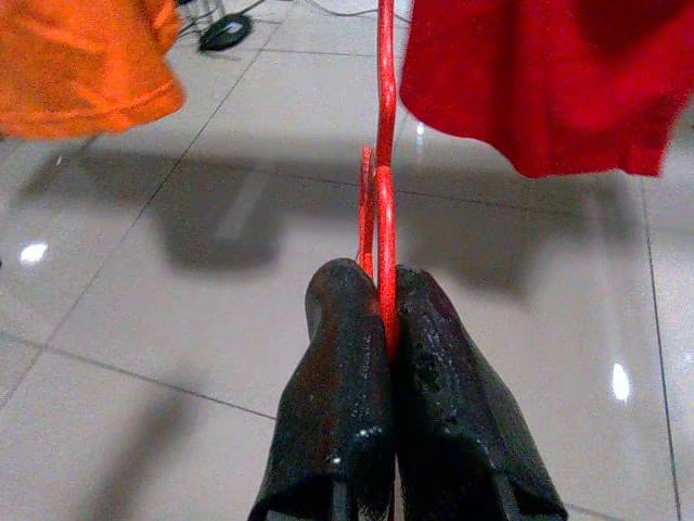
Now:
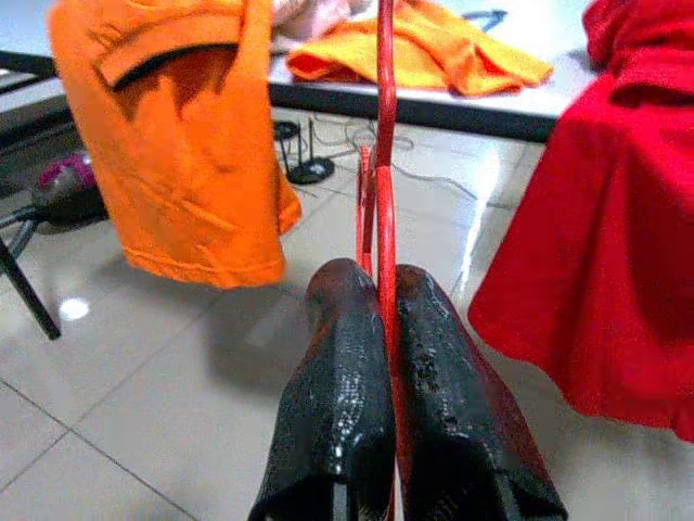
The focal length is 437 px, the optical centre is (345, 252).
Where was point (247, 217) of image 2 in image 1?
[110, 29]
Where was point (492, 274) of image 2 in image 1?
[413, 33]
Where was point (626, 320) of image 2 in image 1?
[565, 43]
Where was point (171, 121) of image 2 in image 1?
out of view
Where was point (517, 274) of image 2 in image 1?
[440, 22]
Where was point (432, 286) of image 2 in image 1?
on the gripper
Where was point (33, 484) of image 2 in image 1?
[25, 399]
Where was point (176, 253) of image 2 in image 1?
[45, 101]
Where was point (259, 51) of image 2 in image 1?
out of view
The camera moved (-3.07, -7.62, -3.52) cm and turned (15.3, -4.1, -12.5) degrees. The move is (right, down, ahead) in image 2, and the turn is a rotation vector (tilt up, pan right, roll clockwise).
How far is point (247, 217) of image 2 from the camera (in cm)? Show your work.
Match in image 1: (110, 29)
Lens distortion: small
Corrected for the turn = (110, 29) rotated by (-15.3, 4.1, 12.5) degrees = (204, 130)
Shift in y = 130 − 217 = -87 px
Pixels from centre = 130 − 252 = -122 px
Depth = (focal length × move down − pixels from centre × move ahead) ÷ shift = (437 × (-7.62) − (-122) × (-3.52)) ÷ (-87) = (-3329.94 − 429.44) ÷ (-87) = -3759.38 ÷ (-87) = 43.2 cm
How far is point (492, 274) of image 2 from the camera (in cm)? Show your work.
Match in image 1: (413, 33)
Lens distortion: small
Corrected for the turn = (413, 33) rotated by (-15.3, 4.1, 12.5) degrees = (469, 183)
Shift in y = 183 − 274 = -91 px
Pixels from centre = 183 − 252 = -69 px
Depth = (focal length × move down − pixels from centre × move ahead) ÷ shift = (437 × (-7.62) − (-69) × (-3.52)) ÷ (-91) = (-3329.94 − 242.88) ÷ (-91) = -3572.82 ÷ (-91) = 39.3 cm
